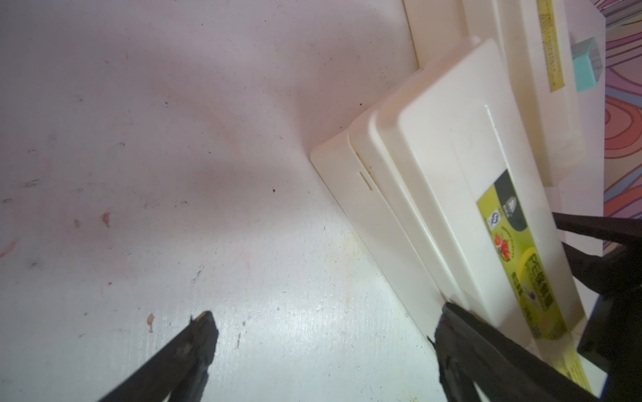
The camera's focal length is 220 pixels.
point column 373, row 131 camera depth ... 4.0 in.
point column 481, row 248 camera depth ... 4.7 in.
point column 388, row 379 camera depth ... 8.5 in.
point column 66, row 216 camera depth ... 4.7 in.
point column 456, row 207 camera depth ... 4.3 in.
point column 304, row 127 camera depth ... 7.0 in.
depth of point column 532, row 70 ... 6.4 in.
